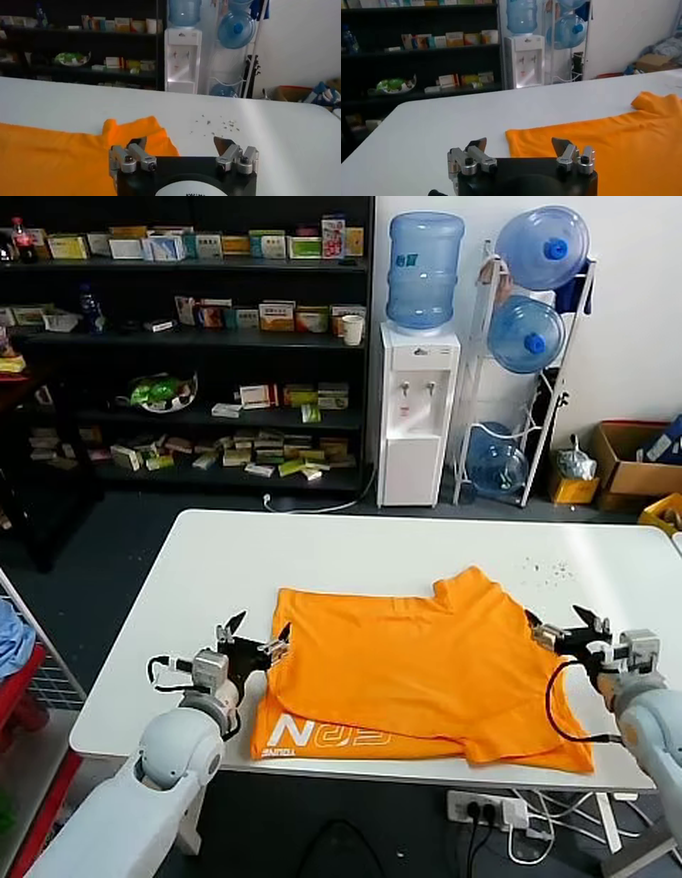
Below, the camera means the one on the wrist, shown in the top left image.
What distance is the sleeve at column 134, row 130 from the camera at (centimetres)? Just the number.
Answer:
40.0
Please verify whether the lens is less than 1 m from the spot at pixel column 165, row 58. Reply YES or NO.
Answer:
NO
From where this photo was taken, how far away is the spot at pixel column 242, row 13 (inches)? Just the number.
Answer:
52.9
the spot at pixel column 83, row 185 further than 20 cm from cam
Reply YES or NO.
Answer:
YES
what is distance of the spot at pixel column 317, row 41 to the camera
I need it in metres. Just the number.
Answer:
1.590
